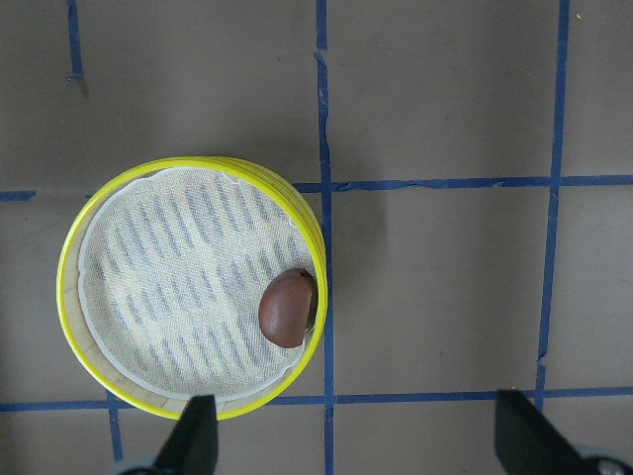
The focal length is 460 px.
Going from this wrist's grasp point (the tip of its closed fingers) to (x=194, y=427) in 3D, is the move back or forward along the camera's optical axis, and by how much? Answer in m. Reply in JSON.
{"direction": "back", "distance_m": 0.036}

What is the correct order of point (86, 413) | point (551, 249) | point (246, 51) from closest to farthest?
point (246, 51) < point (551, 249) < point (86, 413)

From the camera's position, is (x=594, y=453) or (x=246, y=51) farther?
(x=594, y=453)

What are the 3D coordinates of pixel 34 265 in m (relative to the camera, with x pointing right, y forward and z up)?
(-0.310, 0.490, -0.034)

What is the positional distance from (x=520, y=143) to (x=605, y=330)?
231 mm

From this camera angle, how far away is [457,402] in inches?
20.49

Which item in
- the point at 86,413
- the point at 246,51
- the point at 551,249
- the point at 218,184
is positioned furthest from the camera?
the point at 86,413

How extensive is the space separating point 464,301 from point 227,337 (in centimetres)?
25.5

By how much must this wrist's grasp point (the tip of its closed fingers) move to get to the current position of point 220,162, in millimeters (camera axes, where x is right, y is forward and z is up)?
(-92, 201, 117)

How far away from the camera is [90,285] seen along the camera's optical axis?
0.409 meters

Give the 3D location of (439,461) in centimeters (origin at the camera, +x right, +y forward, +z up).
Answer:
(13.7, 53.4, -26.6)

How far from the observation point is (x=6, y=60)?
1.483 ft

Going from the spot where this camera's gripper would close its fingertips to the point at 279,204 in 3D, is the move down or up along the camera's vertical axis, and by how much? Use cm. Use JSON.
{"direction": "up", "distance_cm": 8.3}

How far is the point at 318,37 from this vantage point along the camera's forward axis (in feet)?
1.473

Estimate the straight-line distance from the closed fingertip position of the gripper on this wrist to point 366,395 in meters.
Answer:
0.381

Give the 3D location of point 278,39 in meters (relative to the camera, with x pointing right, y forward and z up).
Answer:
(-0.043, 0.449, 0.192)

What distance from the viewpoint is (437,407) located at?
0.521 metres

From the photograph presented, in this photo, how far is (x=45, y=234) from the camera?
0.484 meters

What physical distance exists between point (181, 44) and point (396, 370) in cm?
41.1

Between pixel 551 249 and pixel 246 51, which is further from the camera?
pixel 551 249

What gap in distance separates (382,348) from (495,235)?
174 mm

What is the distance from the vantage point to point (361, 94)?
1.506 ft

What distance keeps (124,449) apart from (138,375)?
0.178m

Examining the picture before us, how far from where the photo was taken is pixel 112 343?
41.5 cm

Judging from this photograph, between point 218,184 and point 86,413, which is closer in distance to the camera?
point 218,184

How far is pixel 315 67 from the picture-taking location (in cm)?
45.4

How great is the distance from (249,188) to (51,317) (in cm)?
29.0
